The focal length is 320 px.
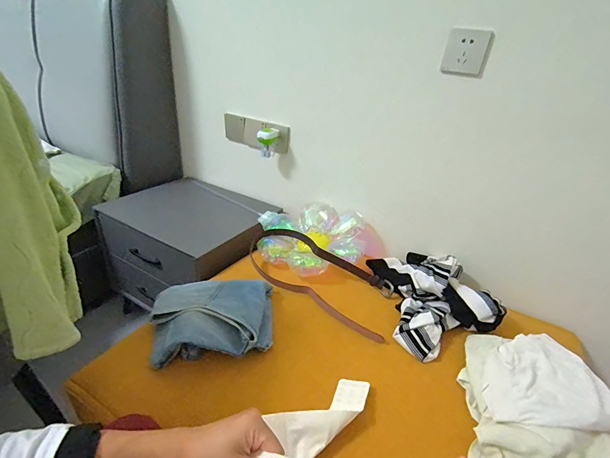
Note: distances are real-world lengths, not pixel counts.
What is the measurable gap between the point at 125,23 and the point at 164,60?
0.156 metres

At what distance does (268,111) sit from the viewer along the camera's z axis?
1226 mm

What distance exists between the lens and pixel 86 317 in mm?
1103

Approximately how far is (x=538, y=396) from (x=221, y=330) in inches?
22.05

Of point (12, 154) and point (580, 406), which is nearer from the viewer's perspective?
point (12, 154)

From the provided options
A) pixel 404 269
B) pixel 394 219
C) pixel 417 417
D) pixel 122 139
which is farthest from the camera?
pixel 122 139

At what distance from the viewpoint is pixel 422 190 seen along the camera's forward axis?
104.7cm

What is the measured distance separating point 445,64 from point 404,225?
0.472 m

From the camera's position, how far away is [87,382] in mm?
595

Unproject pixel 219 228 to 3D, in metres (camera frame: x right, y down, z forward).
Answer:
(-0.310, -0.002, 1.173)

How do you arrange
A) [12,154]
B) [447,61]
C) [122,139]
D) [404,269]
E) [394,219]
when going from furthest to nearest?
[122,139]
[394,219]
[404,269]
[447,61]
[12,154]

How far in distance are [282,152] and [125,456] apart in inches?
35.01

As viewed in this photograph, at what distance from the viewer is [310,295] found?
0.803 meters

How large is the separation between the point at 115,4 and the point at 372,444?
1319 millimetres

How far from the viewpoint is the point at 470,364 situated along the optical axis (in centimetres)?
62.8

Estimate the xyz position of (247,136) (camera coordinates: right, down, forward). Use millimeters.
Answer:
(-192, -311, 1084)

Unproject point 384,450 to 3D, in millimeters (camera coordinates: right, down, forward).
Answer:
(124, 344, 501)

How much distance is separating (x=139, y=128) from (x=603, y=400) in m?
1.470

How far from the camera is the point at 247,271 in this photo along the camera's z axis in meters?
0.900

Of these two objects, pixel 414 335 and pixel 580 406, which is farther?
pixel 414 335

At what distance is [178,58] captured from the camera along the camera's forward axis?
3.810 ft

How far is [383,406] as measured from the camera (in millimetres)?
562

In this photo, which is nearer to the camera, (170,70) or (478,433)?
(478,433)
